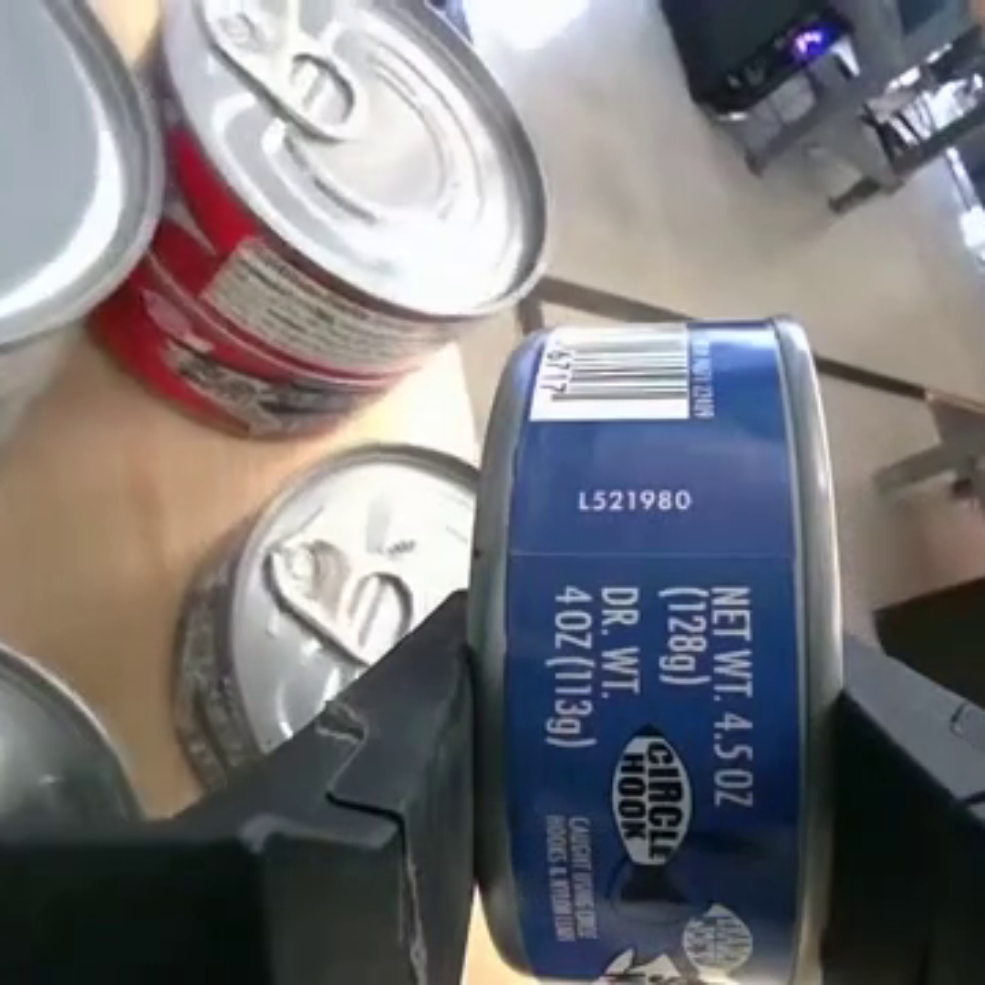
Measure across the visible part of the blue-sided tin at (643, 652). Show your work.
True size ~ 3.4 cm
Opposite edges: (471, 652), (841, 652)
Apparent size = 841 - 471 = 370 px
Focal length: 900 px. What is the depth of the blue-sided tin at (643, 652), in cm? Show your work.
Distance = focal length * true size / apparent size = 900 * 3.4 / 370 = 8.3 cm
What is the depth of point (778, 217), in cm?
306.2
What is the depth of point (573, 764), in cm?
8.1
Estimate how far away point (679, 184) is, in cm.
267.4
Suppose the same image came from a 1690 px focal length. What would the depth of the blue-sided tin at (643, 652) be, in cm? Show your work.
Distance = focal length * true size / apparent size = 1690 * 3.4 / 370 = 15.5 cm
